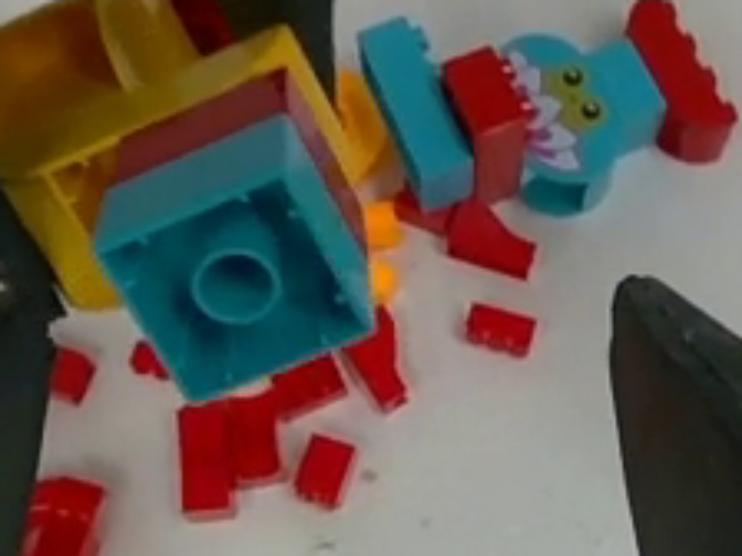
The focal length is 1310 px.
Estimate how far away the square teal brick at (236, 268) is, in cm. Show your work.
True size ≈ 3.5 cm
Opposite edges: (187, 157), (280, 366)
Size in the image = √((280 - 187)² + (366 - 157)²) = 229 px
Depth = focal length × true size / size in the image = 1310 × 3.5 / 229 = 20.0 cm
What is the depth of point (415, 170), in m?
0.455
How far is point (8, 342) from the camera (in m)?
0.131
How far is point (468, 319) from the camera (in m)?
0.458
